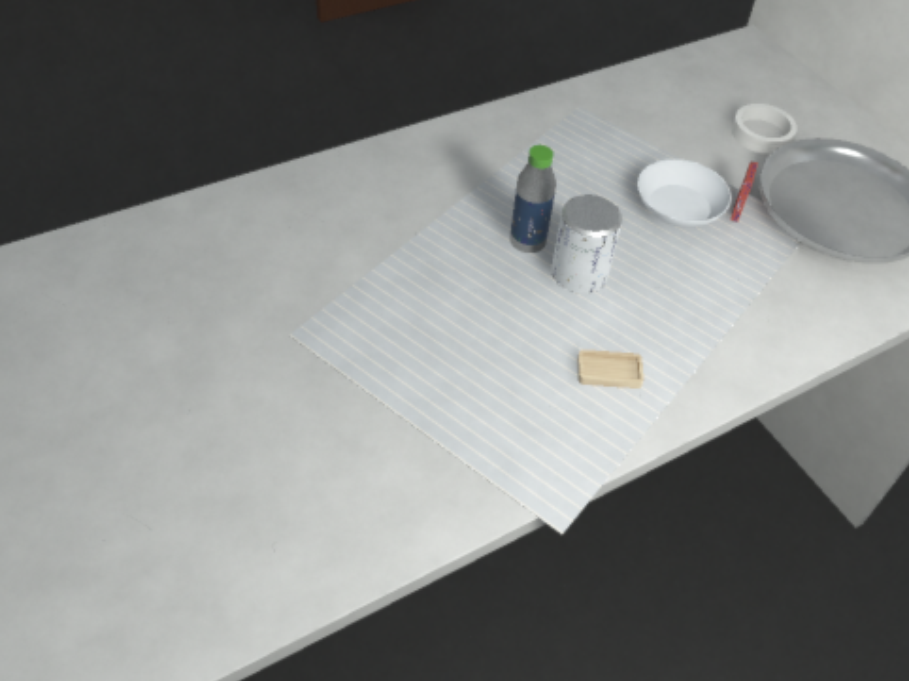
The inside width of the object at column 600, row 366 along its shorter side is 3.4 cm.
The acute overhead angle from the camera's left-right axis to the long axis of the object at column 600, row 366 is 3°.
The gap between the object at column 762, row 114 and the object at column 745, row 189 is 12.5 cm.
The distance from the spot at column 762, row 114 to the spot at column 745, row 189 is 26.1 cm.
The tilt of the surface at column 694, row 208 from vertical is 90°.
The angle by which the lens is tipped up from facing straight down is 39°.
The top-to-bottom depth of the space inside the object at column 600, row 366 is 0.8 cm.
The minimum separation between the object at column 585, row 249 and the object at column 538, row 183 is 2.6 cm.
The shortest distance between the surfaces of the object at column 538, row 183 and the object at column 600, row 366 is 17.8 cm.
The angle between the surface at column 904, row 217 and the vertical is 89°.
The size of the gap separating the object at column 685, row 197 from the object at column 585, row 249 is 10.5 cm.
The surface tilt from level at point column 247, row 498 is 0°.
